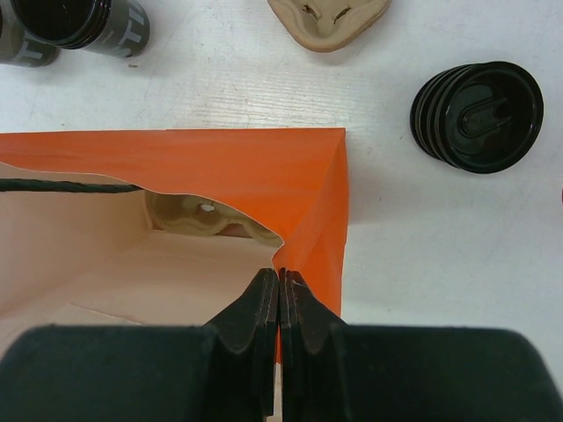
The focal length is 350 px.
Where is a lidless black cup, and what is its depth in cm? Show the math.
Position in the image: (104, 26)
Edge pixels: (26, 29), (149, 29)
Apparent size = 149 − 26 = 123 px
Physical size ≈ 11.8 cm
Distance from the camera = focal length × physical size / apparent size = 350 × 11.8 / 123 = 33.6 cm
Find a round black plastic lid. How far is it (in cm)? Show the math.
Position in the image: (489, 116)
Edge pixels: (489, 63), (489, 172)
Apparent size = 172 − 63 = 109 px
Physical size ≈ 8.9 cm
Distance from the camera = focal length × physical size / apparent size = 350 × 8.9 / 109 = 28.6 cm
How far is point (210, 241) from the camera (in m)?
0.373
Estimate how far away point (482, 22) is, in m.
0.337
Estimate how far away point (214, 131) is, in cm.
38.8
